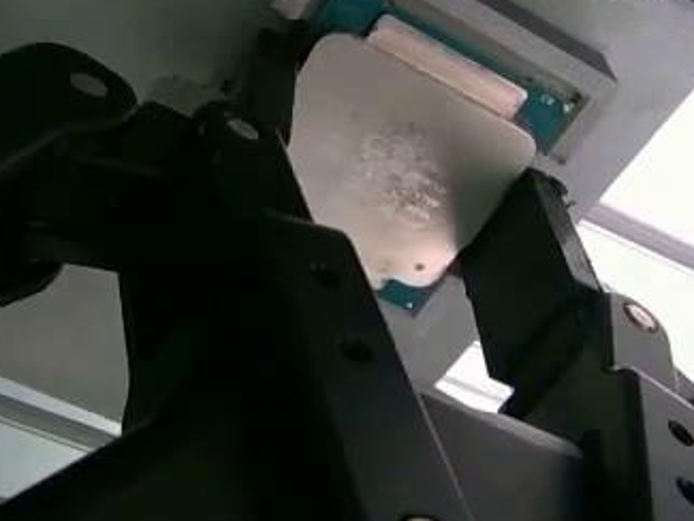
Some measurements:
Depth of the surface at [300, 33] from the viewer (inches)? Roughly 5.4 inches
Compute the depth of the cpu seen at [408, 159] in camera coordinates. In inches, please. Roughly 5.6 inches
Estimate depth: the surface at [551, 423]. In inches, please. Roughly 4.3 inches
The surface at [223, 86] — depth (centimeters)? Roughly 14.8 centimeters
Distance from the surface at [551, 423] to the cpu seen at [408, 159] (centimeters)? Roughly 5.2 centimeters
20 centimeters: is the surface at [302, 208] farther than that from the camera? No
